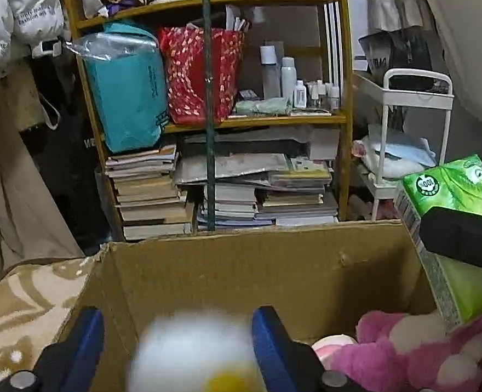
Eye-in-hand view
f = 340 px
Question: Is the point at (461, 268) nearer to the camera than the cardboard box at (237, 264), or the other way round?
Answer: point at (461, 268)

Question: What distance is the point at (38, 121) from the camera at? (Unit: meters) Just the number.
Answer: 0.793

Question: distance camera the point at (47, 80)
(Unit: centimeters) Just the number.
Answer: 84.2

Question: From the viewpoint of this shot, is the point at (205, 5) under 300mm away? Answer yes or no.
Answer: No.

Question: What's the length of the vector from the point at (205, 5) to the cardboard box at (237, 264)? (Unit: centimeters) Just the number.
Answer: 67.2

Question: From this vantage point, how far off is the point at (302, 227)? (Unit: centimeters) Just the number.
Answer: 22.6

